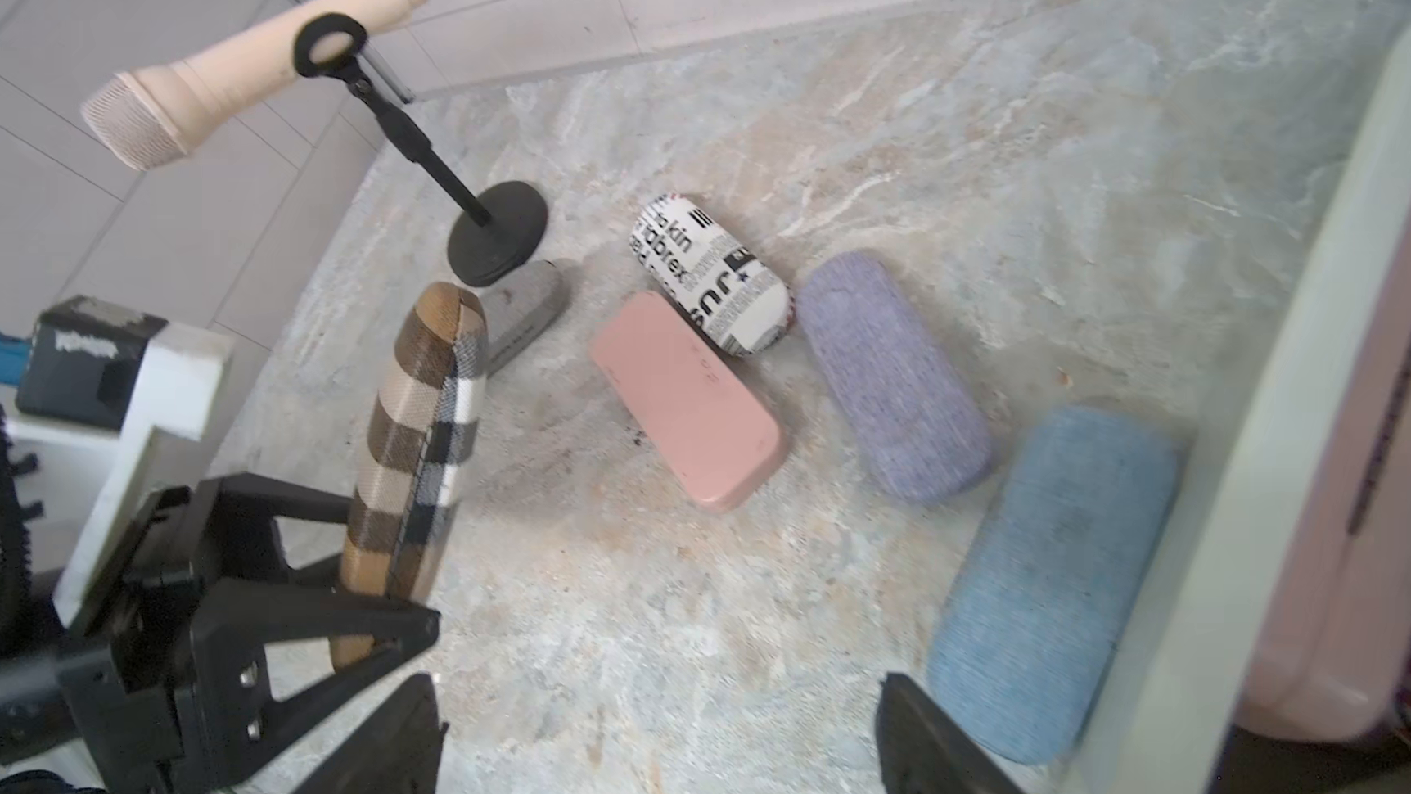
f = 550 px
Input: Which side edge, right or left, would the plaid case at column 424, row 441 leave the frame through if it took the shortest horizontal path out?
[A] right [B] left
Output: B
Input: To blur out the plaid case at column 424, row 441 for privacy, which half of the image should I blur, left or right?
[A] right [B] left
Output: B
